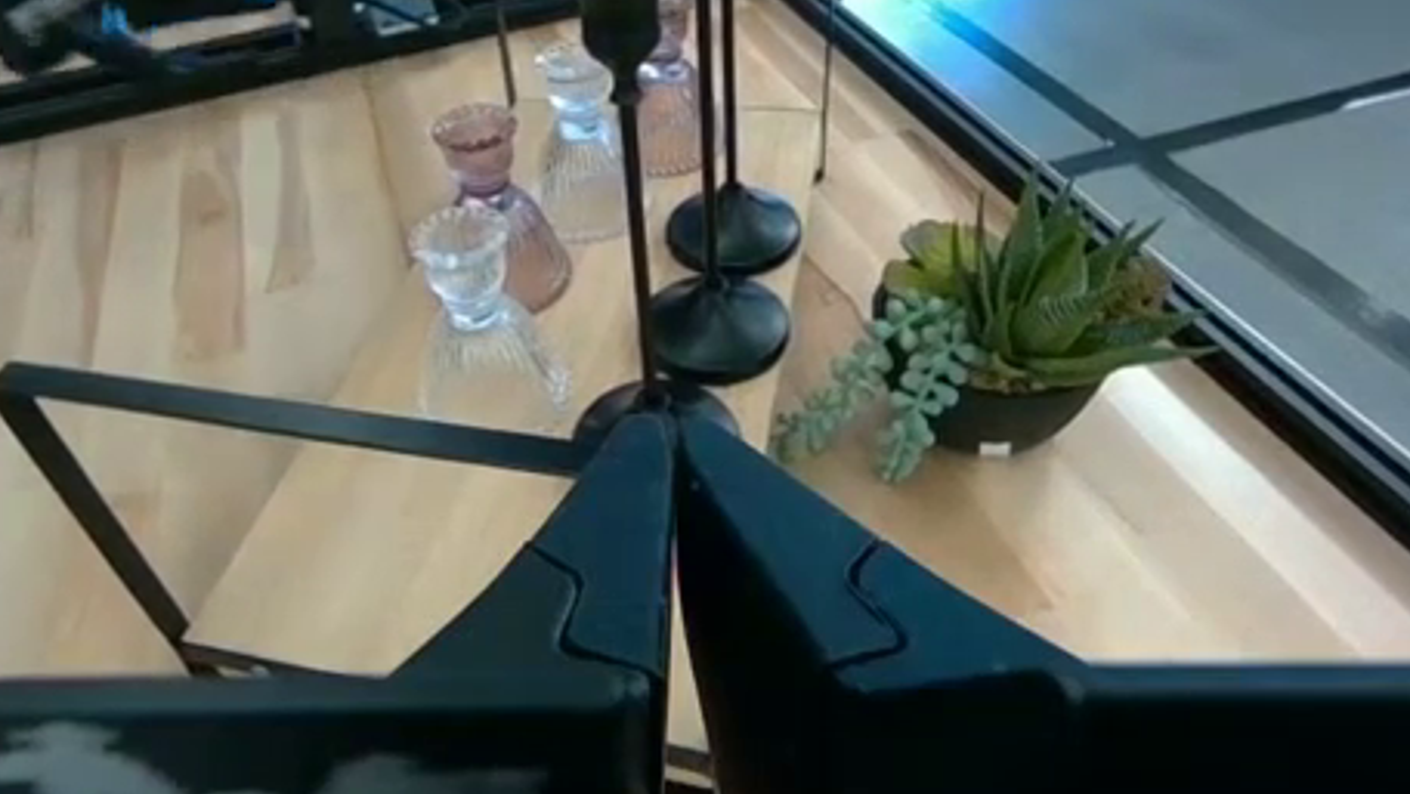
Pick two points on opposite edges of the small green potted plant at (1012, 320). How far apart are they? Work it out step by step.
Physical span ~ 15.6 cm
Opposite edges: (804, 404), (1157, 263)
Apparent span = sqrt((1157 - 804)**2 + (404 - 263)**2) = 380 px
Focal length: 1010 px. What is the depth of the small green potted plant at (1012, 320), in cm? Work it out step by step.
Depth = focal length * physical span / apparent span = 1010 * 15.6 / 380 = 41.5 cm
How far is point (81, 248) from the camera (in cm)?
65.7
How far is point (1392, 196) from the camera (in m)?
1.88
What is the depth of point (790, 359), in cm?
51.5
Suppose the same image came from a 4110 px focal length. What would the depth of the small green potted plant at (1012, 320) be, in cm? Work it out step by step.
Depth = focal length * physical span / apparent span = 4110 * 15.6 / 380 = 168.7 cm
